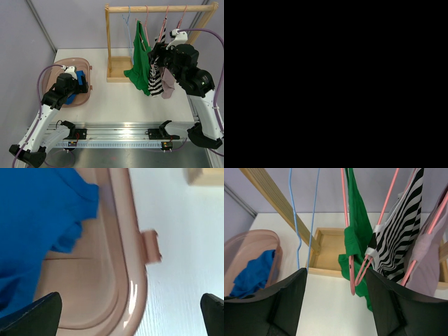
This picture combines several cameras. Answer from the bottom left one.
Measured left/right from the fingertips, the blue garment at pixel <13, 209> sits fifteen centimetres to the left.
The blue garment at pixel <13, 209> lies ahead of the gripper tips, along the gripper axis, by fifteen centimetres.
